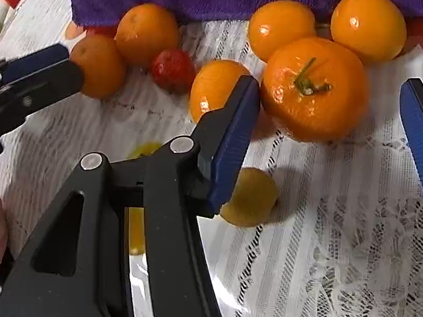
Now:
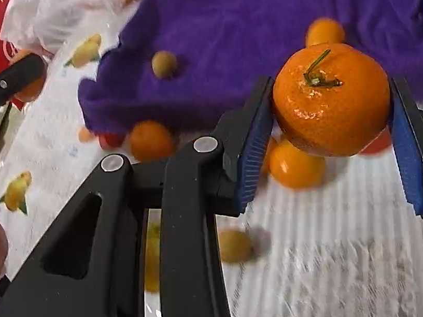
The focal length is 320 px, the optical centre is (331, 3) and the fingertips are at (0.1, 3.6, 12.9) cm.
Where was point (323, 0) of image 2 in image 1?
out of view
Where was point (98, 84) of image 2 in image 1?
out of view
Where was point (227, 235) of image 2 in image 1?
[246, 183]
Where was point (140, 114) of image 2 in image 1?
out of view
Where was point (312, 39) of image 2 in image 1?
out of view
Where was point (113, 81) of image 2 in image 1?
out of view
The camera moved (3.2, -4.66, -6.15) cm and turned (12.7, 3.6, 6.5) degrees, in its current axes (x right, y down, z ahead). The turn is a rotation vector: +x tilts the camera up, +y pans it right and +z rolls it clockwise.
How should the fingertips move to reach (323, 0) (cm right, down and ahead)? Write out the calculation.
In image 1: out of view, so can't triangulate
Depth by eye ≈ 33.3 cm
Right of the camera = (x − centre x) × depth ÷ focal length = (323 − 331) × 33.3 ÷ 320 = -0.8 cm
Down from the camera = (y − centre y) × depth ÷ focal length = (0 − 3) × 33.3 ÷ 320 = -0.3 cm
Offset = (right, down, depth) − fingertips = (-0.8, -0.3, 33.3) − (0.1, 3.6, 12.9) = (-0.9, -3.9, 20.4) cm
Between the fingers? no
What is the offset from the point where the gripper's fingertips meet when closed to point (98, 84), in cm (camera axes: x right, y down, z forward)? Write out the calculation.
In image 1: out of view, so can't triangulate
Depth by eye ≈ 24.5 cm
Right of the camera ≈ -22.9 cm
Down from the camera ≈ 8.0 cm
Offset = (right, down, depth) − fingertips = (-22.9, 8.0, 24.5) − (0.1, 3.6, 12.9) = (-23.0, 4.4, 11.6) cm
Between the fingers? no
